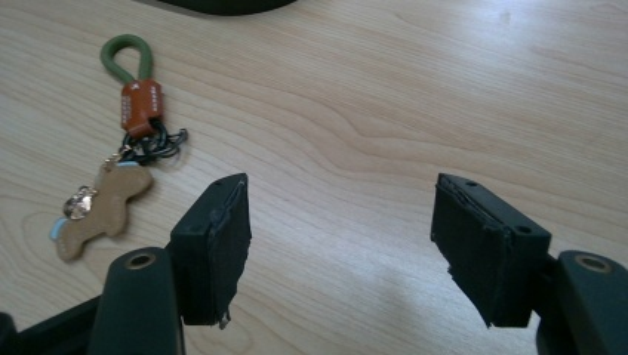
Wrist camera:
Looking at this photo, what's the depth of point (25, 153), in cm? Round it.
approx. 20 cm
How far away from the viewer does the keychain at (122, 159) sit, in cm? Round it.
approx. 18 cm
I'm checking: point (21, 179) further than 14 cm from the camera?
yes
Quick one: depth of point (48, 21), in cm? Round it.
approx. 26 cm
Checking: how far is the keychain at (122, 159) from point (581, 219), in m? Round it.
approx. 0.24 m
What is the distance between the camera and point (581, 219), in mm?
approx. 151 mm
